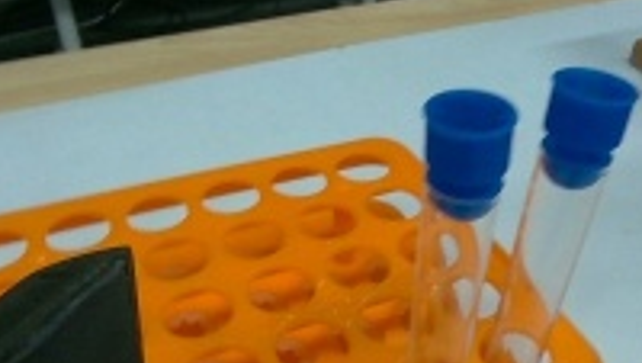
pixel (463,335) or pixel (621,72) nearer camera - pixel (463,335)
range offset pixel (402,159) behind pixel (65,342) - 164 millimetres
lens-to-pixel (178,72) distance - 434 millimetres
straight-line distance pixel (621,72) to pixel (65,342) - 390 millimetres
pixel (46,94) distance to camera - 410 millimetres
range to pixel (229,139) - 338 millimetres
